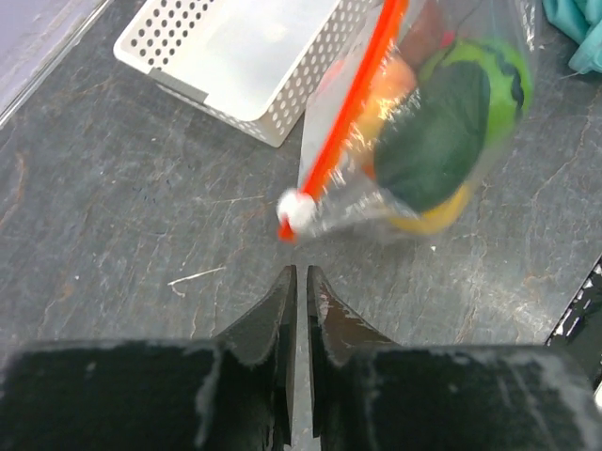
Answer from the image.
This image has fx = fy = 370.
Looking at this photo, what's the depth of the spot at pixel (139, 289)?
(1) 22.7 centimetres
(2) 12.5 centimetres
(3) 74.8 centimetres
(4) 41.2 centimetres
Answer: (4) 41.2 centimetres
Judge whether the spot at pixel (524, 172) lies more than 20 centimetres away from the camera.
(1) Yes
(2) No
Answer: (1) Yes
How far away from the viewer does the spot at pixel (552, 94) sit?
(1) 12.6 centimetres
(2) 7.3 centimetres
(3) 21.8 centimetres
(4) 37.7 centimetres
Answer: (4) 37.7 centimetres
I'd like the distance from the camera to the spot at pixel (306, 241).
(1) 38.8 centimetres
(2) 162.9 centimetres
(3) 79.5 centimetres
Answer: (1) 38.8 centimetres
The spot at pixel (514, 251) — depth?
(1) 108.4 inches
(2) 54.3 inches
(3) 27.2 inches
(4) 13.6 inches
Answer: (4) 13.6 inches
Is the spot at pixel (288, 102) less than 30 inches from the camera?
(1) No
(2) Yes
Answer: (2) Yes
